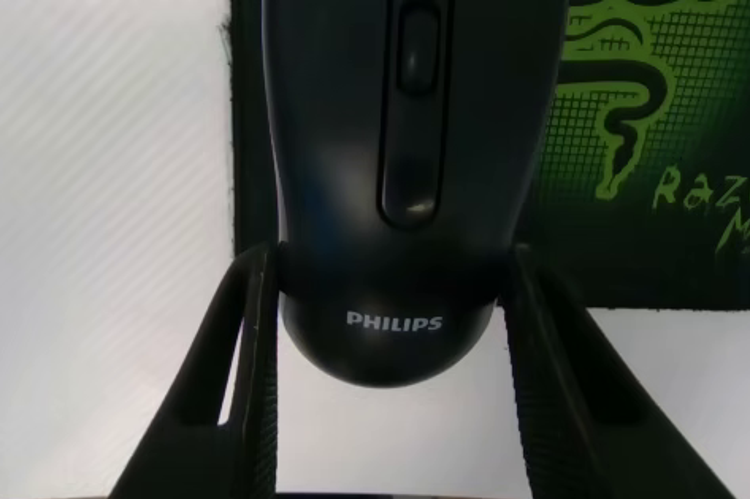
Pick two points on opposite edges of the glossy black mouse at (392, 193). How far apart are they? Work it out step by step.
True size ≈ 5.0 cm
Opposite edges: (279, 193), (525, 193)
Apparent size = 525 - 279 = 246 px
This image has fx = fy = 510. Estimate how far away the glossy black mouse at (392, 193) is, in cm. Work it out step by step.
Depth = focal length × true size / apparent size = 510 × 5.0 / 246 = 10.4 cm
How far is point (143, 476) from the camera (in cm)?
7.3
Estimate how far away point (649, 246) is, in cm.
23.7
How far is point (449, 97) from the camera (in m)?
0.09
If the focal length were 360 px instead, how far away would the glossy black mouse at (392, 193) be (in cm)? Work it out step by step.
Depth = focal length × true size / apparent size = 360 × 5.0 / 246 = 7.3 cm
